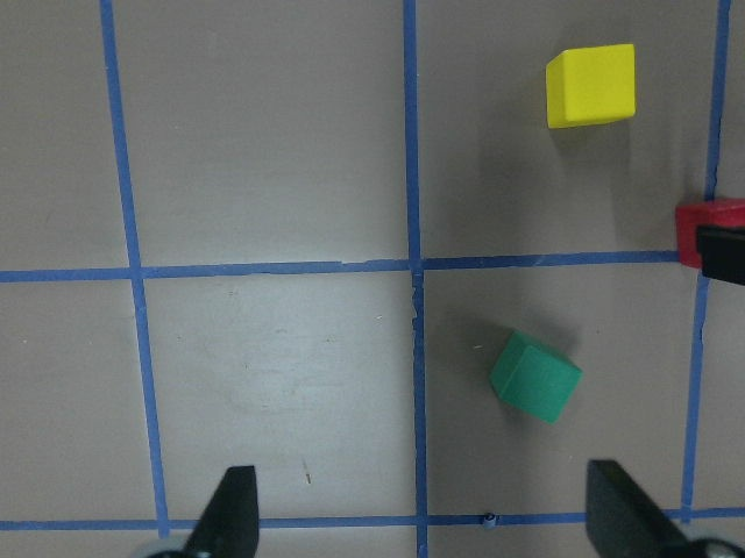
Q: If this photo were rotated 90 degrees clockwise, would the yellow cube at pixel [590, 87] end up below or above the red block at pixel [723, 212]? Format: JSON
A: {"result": "above"}
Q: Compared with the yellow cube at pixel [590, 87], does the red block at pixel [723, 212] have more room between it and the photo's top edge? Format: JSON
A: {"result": "yes"}
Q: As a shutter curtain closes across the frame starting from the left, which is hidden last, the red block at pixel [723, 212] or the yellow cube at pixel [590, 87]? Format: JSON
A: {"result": "the red block"}
